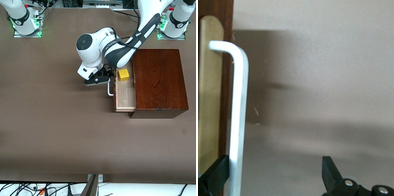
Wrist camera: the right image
Query: Figure out the distance from the fingertips to the handle at x=238, y=122. Give it in centimetres.
Result: about 5.8 cm
